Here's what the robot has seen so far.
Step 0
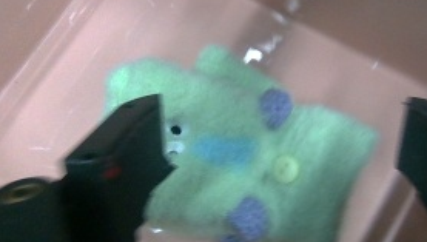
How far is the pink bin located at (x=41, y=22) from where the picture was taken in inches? 8.7
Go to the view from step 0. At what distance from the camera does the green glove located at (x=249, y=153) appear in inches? 5.4
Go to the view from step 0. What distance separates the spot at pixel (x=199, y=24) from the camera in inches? 8.1
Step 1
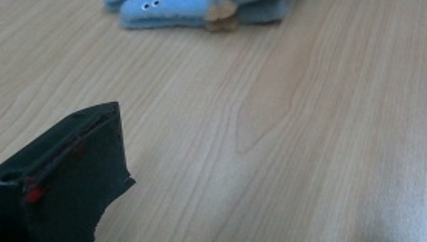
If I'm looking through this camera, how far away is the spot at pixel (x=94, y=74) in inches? 7.7
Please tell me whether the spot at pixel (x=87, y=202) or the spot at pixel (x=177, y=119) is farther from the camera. spot at pixel (x=177, y=119)
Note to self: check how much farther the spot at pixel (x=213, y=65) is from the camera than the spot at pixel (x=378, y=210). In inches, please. 2.6
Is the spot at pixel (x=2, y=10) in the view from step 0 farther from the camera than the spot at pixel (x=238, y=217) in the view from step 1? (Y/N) Y
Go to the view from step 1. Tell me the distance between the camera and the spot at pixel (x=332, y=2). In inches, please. 8.0
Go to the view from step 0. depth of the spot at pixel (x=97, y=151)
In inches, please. 2.8
